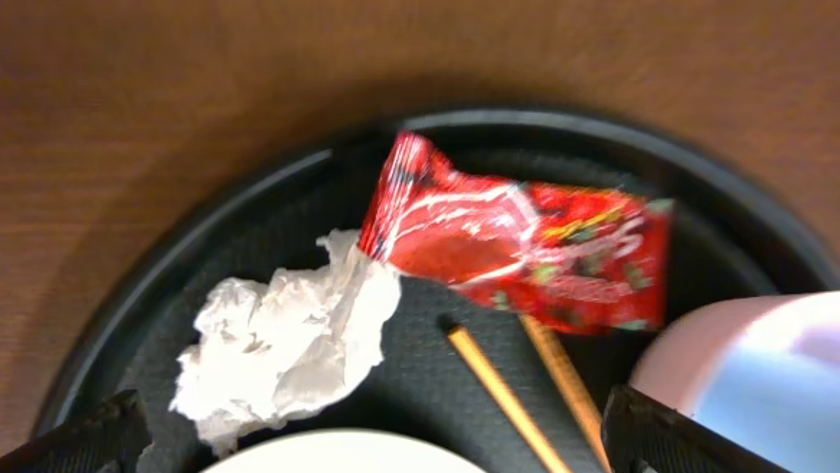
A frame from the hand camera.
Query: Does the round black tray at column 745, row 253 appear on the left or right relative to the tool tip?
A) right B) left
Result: A)
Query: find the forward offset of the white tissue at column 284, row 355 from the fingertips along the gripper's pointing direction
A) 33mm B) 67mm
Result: B)
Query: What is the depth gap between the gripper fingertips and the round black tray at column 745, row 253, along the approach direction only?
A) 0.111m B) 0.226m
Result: A)
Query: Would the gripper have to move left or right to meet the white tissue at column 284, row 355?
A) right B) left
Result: B)
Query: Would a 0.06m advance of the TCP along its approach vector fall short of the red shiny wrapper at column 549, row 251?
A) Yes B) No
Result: A)
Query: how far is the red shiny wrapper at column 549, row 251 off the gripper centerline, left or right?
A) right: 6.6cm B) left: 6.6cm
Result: A)
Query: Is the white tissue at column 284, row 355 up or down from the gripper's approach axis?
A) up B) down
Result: B)
